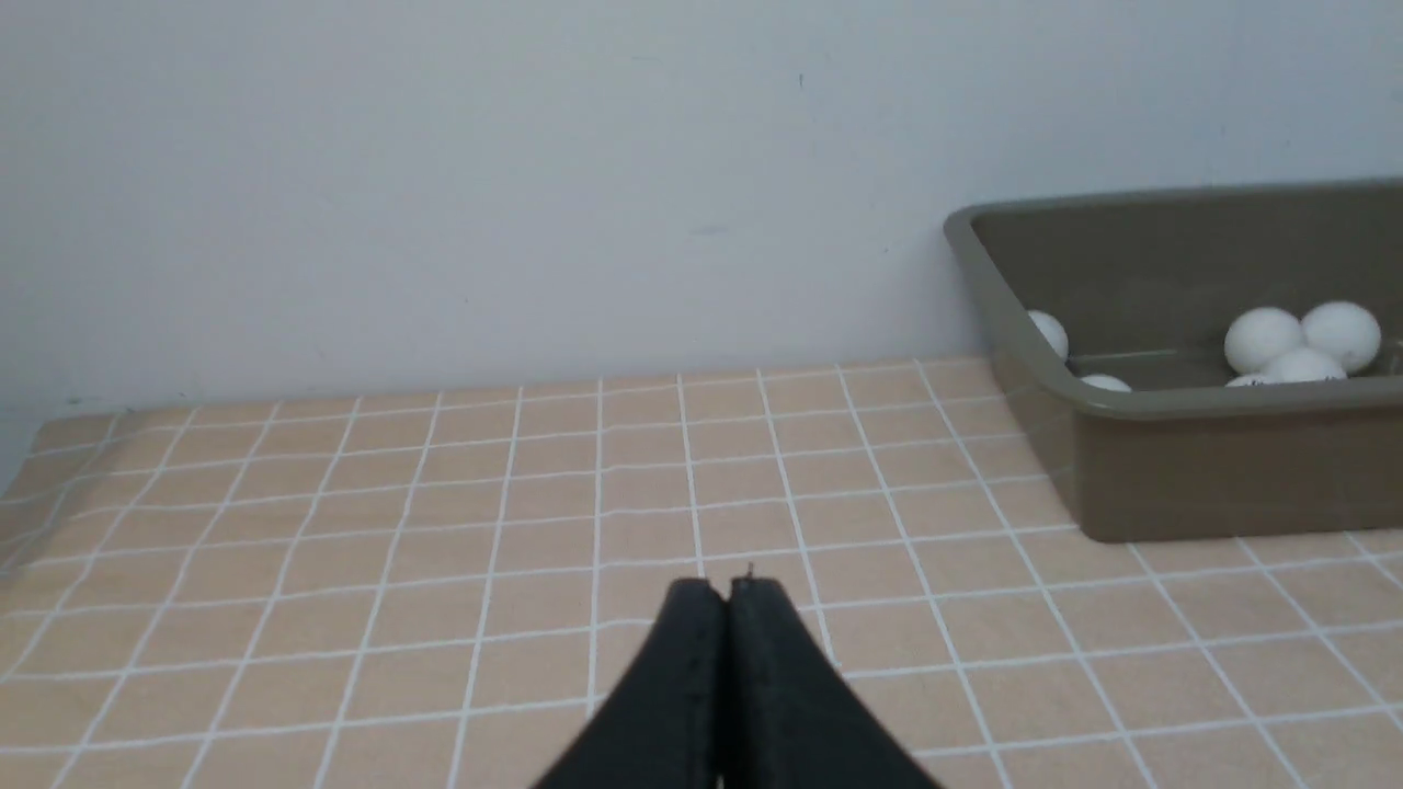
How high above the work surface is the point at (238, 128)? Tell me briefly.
Its height is 161 mm.
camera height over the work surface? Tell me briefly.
It's 291 mm up.
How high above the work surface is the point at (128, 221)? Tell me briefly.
Its height is 115 mm.
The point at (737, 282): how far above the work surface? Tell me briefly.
Its height is 55 mm.
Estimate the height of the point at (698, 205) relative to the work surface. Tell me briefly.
It's 104 mm up.
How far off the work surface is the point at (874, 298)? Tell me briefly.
Its height is 39 mm.
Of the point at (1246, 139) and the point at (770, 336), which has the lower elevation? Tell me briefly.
It's the point at (770, 336).
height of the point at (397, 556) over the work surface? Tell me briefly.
It's 0 mm up.
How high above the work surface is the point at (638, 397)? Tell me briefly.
Its height is 0 mm.
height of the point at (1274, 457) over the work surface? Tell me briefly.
Its height is 55 mm.
